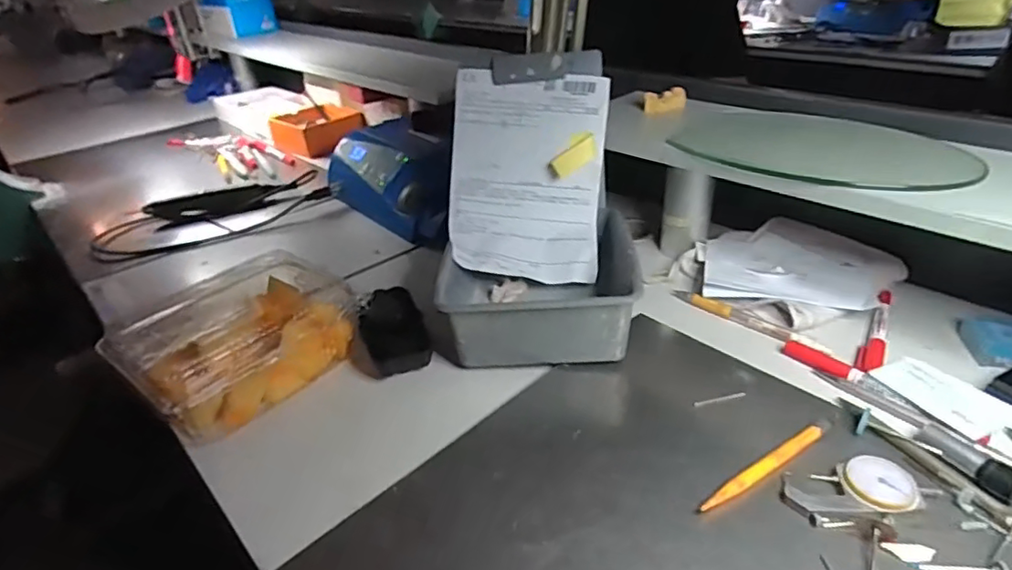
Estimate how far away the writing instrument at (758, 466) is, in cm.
37.4
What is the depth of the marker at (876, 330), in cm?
48.6
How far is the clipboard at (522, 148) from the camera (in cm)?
55.4
